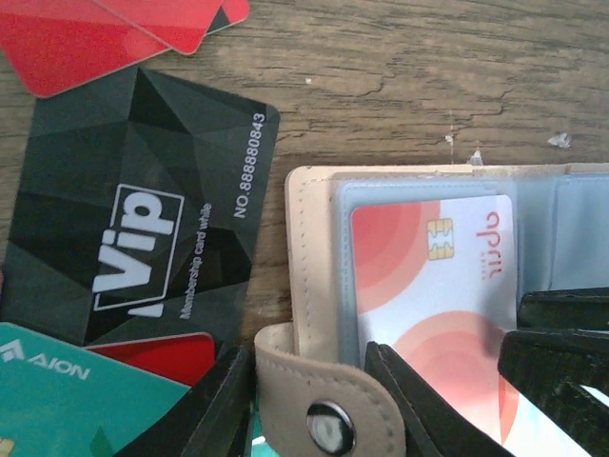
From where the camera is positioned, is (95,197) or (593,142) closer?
(95,197)

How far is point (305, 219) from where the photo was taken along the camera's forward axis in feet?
0.313

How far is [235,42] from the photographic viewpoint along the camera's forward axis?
93mm

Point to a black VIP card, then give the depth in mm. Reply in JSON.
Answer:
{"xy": [144, 210], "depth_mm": 88}

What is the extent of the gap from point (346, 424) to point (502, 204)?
80 millimetres

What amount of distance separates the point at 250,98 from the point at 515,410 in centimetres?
12.2

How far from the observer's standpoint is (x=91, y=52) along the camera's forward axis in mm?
83

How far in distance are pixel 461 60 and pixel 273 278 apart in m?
0.089

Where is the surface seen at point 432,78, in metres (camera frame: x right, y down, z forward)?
(0.038, -0.046, 0.112)

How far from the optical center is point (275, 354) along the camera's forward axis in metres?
0.081

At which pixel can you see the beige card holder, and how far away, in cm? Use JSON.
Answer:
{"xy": [309, 239], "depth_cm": 9.6}

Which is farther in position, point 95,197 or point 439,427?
point 95,197

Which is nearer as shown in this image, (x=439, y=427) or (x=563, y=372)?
(x=439, y=427)

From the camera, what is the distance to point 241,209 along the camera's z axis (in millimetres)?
96

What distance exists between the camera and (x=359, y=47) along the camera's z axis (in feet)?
0.342

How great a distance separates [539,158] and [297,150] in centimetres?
8.7

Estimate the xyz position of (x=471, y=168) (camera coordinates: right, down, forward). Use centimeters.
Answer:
(5.1, -2.0, 11.6)

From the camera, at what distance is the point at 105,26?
0.083 meters

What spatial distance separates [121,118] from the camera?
0.281 feet
